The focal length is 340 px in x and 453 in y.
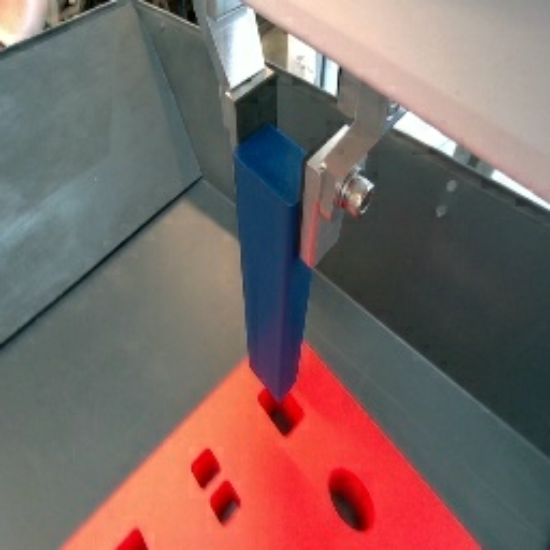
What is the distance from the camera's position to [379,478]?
25.5cm

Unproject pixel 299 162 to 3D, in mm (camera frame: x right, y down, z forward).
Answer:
(12, -33, 131)

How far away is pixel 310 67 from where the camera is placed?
389 mm

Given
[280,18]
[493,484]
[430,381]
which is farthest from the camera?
[430,381]

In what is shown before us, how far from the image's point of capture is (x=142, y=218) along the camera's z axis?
457 millimetres

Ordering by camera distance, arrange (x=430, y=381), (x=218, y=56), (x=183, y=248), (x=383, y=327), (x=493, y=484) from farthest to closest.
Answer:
(x=183, y=248), (x=383, y=327), (x=430, y=381), (x=493, y=484), (x=218, y=56)

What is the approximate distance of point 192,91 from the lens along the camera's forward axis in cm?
45.5

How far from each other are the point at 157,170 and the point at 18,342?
0.23 m

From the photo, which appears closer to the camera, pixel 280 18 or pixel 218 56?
pixel 280 18

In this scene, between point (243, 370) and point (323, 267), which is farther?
point (323, 267)

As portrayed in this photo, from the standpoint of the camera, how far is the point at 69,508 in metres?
0.29

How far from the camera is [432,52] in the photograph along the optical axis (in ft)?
0.21

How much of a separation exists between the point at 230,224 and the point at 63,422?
257 mm

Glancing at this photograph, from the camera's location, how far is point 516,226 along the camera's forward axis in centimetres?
26.0

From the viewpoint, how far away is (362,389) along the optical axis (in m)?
0.34

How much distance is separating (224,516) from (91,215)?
1.045 feet

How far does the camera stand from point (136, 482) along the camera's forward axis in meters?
0.26

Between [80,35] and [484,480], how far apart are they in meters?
0.59

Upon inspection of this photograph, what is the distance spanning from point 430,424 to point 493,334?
0.09m

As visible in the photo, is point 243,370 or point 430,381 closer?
point 243,370

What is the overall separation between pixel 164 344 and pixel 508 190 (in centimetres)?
33.9

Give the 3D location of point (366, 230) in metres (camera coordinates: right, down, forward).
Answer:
(0.102, -0.034, 0.350)

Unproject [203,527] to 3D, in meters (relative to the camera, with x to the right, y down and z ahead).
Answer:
(-0.047, 0.137, 0.240)
